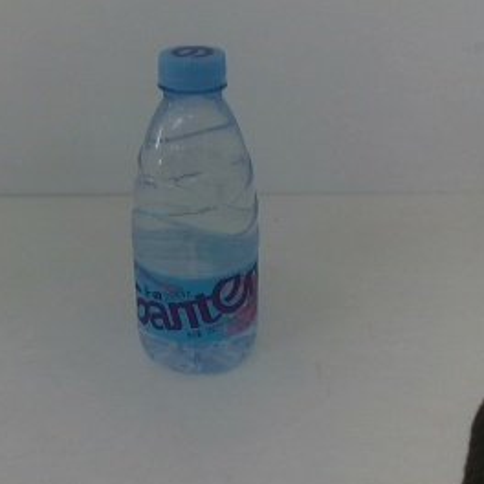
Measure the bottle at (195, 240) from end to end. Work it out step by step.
True size: about 16.5 cm
Endpoints: (195, 46), (195, 371)
Size in pixels = 371 - 46 = 325 px
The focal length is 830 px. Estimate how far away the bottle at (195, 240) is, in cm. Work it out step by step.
Depth = focal length * true size / size in pixels = 830 * 16.5 / 325 = 42.1 cm
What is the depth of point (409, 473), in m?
0.374
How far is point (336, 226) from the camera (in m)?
0.607
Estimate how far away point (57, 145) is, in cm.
63.9
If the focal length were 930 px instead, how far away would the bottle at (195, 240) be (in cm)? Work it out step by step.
Depth = focal length * true size / size in pixels = 930 * 16.5 / 325 = 47.2 cm
